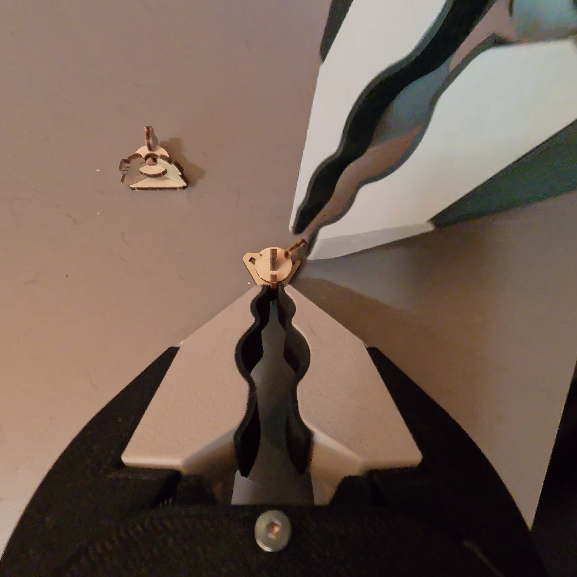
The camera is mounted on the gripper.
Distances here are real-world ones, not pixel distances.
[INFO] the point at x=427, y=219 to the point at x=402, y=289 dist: 8 cm.
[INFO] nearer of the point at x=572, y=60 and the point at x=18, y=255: The point at x=572, y=60.
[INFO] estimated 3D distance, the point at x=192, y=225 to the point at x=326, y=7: 19 cm.
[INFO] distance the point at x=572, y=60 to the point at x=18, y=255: 20 cm.
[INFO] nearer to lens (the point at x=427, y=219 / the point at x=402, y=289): The point at x=427, y=219.
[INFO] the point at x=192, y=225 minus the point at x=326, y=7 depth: -7 cm.
